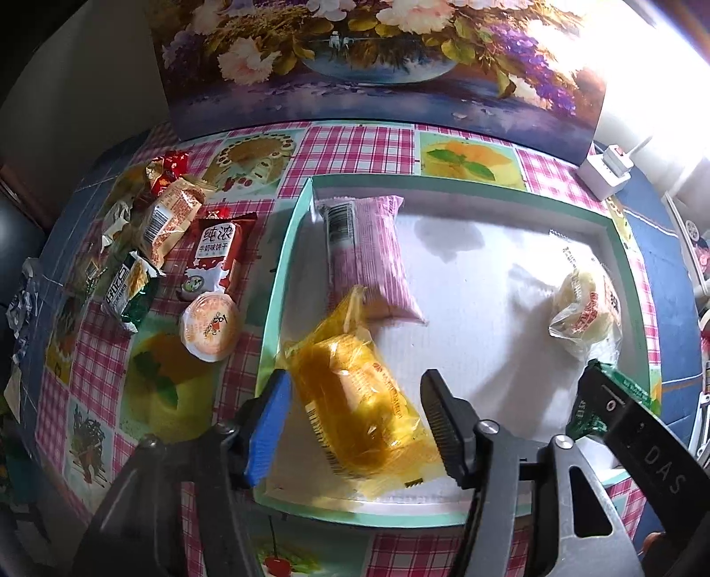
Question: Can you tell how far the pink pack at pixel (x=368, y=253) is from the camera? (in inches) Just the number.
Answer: 6.2

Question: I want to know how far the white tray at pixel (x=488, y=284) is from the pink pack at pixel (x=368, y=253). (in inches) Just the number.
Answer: 3.7

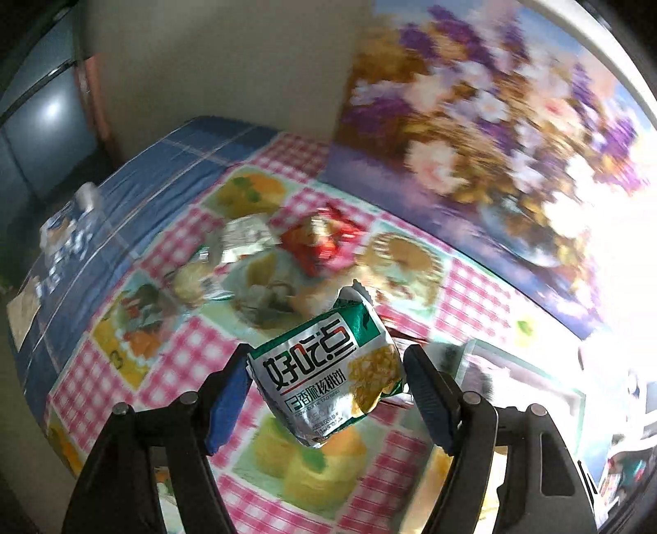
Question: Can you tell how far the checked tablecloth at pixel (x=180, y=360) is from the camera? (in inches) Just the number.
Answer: 8.9

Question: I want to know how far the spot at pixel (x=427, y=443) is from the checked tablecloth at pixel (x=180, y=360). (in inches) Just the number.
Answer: 10.9

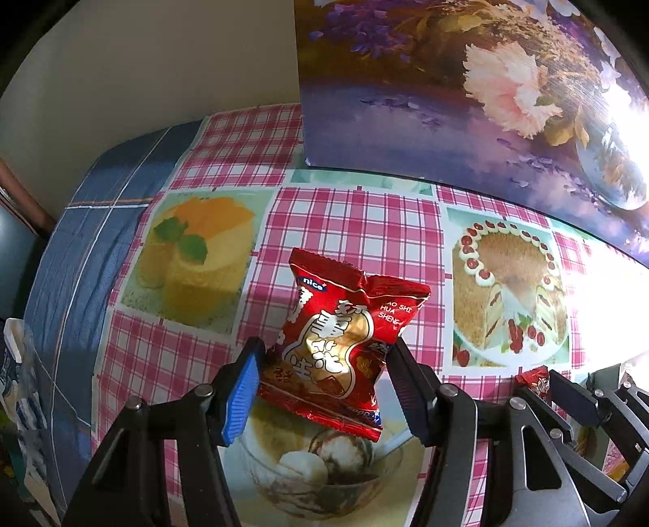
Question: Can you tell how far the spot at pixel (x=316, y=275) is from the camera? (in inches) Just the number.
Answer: 4.4

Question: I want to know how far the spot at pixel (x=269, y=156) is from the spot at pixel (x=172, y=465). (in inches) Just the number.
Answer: 10.2

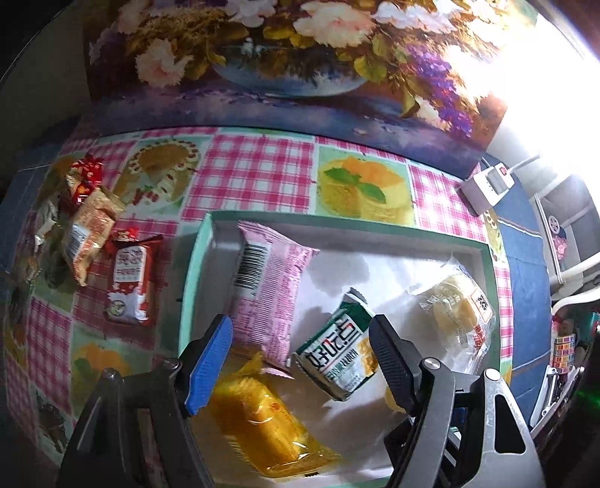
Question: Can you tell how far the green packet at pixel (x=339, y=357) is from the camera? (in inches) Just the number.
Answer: 5.8

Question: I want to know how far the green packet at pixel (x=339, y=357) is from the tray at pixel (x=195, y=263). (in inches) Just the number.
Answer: 4.9

